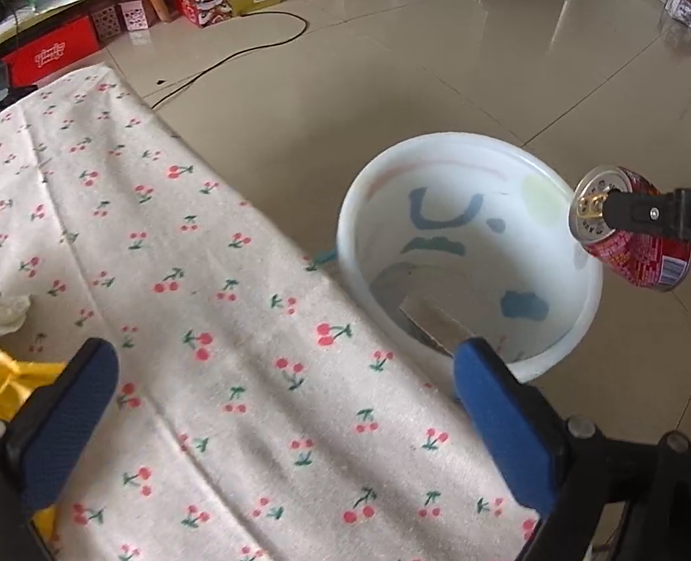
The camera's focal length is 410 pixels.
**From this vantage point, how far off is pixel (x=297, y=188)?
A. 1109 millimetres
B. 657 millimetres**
B

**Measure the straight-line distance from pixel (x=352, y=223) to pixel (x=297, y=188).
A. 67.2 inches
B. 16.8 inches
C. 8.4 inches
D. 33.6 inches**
B

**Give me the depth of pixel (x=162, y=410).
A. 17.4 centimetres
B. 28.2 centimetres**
A

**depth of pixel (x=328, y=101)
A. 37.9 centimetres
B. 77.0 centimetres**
B

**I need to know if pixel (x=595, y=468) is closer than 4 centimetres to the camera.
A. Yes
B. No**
B

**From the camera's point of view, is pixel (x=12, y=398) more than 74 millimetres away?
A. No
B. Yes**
B

